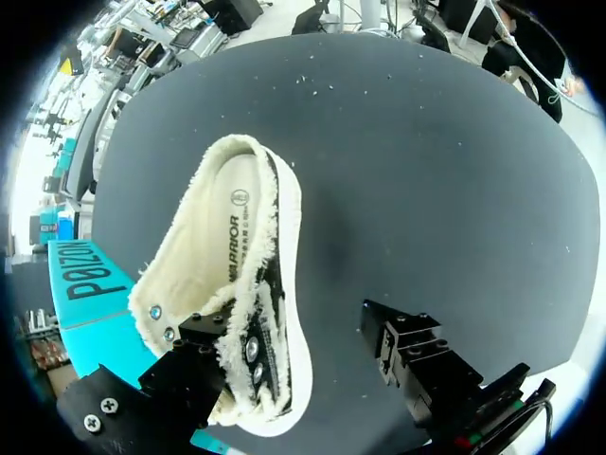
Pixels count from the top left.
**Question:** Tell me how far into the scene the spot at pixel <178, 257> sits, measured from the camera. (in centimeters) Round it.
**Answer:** approximately 10 cm

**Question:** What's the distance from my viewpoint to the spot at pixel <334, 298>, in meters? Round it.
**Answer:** approximately 0.15 m

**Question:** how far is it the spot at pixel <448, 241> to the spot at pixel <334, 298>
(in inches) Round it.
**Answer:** approximately 4 in

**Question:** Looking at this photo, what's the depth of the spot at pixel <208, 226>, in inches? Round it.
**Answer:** approximately 5 in

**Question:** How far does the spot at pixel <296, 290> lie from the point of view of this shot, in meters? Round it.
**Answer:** approximately 0.16 m

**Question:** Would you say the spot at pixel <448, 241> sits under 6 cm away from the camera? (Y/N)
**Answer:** N

